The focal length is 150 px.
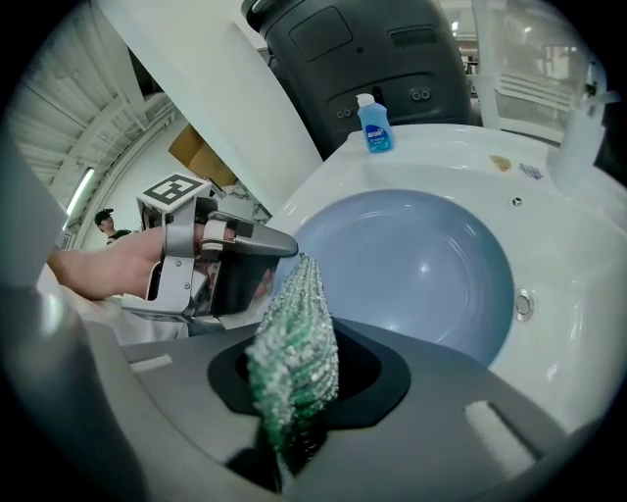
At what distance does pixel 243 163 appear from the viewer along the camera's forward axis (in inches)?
14.41

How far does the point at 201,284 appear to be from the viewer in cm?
10.4

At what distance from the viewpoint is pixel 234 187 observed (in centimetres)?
59.9

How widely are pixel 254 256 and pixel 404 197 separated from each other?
20.1 centimetres

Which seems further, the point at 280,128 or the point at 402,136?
the point at 280,128

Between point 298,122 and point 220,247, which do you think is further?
point 298,122

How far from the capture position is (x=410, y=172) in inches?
8.36

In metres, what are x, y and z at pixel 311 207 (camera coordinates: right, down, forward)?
(-0.005, -0.062, 0.241)

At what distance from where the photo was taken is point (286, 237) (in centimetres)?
16.0

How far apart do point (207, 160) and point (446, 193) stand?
1.661 metres

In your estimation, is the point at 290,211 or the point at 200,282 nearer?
the point at 200,282

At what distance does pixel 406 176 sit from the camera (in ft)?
0.736

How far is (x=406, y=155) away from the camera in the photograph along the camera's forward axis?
8.48 inches

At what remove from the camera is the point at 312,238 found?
0.673ft

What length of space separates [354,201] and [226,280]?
192mm

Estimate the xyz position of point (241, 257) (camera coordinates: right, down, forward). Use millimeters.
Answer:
(-74, 13, 141)

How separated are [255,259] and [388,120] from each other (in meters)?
0.506

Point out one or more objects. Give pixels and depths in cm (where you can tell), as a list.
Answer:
- bottle [374, 124]: 21.0 cm
- scrubber [293, 348]
- plate [412, 264]
